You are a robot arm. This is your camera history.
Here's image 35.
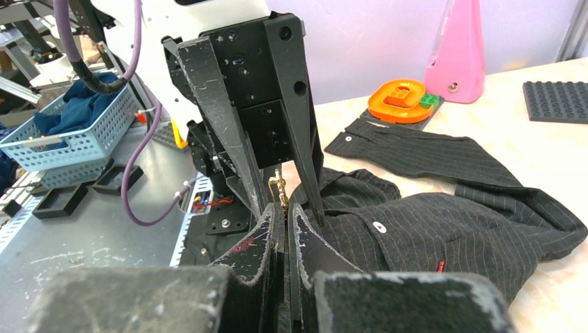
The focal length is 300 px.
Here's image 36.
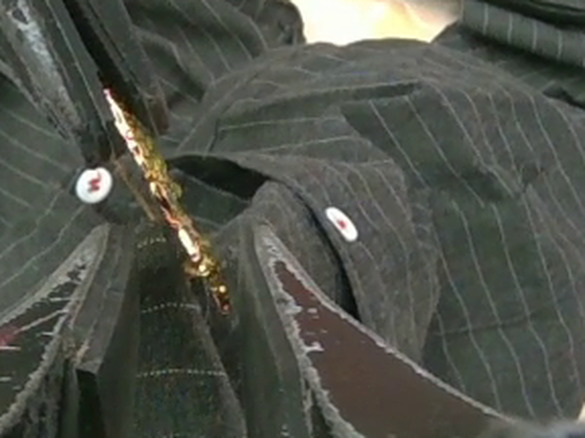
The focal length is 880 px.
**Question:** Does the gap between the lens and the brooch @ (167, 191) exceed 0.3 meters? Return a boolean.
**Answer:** false

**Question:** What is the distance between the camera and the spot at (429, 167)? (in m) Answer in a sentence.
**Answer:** The spot at (429, 167) sits about 0.321 meters away.

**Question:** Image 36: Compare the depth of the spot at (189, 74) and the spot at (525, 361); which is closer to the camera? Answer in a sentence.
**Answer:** It looks like the spot at (525, 361) is nearer.

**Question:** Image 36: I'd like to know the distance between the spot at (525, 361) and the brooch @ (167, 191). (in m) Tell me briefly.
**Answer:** Approximately 0.213 meters.

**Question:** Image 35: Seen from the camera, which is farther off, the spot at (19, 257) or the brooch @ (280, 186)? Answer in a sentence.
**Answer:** The spot at (19, 257), it's more distant.

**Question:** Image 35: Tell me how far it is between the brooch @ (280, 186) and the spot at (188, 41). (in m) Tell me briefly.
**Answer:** approx 0.100 meters

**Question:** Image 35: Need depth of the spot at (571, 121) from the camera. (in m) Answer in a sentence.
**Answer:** The camera is 0.512 meters from the spot at (571, 121).

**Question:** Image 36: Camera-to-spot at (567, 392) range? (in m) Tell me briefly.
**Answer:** About 0.338 meters from the camera.

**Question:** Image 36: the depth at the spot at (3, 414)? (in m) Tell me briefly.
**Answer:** About 0.074 meters.

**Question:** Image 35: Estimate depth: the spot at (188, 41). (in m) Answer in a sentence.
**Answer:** I'd estimate 0.173 meters.

